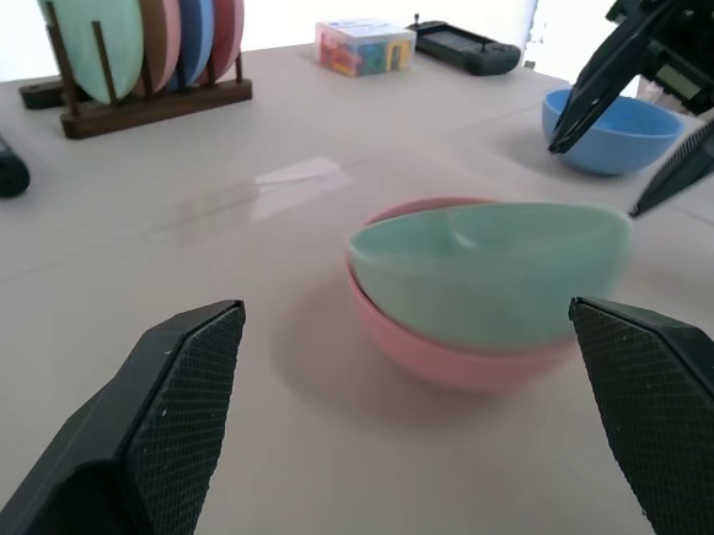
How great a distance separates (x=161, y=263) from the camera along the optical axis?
32.8 cm

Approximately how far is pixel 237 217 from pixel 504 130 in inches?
13.43

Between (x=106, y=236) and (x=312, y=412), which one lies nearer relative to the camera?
(x=312, y=412)

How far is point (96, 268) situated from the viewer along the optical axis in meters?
0.321

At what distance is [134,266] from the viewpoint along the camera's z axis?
0.324 metres

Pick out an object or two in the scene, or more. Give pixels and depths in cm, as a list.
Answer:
- pink bowl [456,361]: 20.6 cm

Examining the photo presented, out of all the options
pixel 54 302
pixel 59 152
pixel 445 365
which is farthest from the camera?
pixel 59 152

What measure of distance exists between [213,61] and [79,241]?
29.3 cm

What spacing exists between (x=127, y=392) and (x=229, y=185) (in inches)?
14.74

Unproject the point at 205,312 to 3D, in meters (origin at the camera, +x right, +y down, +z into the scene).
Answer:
(-0.028, 0.009, 0.092)

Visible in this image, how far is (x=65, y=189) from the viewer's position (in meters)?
0.402

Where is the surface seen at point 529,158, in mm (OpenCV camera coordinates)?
(177, -112, 496)

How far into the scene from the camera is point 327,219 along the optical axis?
382 mm

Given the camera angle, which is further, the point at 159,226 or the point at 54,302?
the point at 159,226

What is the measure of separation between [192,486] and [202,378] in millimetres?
16

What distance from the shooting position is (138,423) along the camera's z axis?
0.197 feet

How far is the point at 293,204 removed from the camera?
15.73 inches

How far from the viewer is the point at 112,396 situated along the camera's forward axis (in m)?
0.064
